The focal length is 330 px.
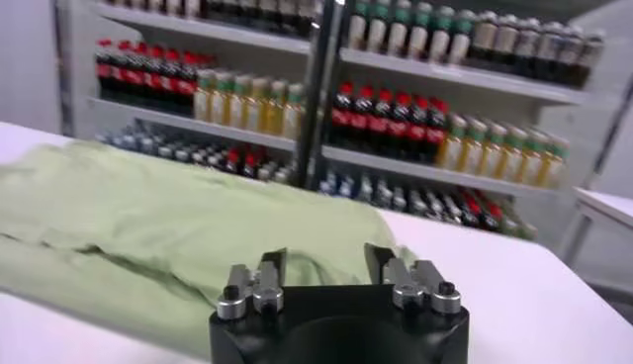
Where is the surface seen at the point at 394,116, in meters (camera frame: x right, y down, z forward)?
(0.273, -0.257, 1.210)

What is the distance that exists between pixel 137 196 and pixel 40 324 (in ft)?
0.731

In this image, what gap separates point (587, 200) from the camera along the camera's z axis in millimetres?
973

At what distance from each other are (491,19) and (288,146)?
83.6cm

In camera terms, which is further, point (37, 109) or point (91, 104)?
point (37, 109)

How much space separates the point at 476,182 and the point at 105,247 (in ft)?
3.830

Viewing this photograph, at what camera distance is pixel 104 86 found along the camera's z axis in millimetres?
1320

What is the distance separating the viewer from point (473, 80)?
44.16 inches

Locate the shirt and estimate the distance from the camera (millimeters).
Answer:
(148, 223), 371 millimeters

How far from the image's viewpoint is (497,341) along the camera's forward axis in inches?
11.44

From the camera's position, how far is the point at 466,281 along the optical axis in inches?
14.80

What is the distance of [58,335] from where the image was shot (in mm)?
219

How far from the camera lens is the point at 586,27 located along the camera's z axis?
128.0cm

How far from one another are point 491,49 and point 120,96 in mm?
1425

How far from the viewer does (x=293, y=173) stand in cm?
120.6

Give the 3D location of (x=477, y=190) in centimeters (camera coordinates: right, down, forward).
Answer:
(67.2, 1.9, 139.9)

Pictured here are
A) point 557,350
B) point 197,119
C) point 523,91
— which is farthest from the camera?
point 197,119

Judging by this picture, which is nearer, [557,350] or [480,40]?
[557,350]
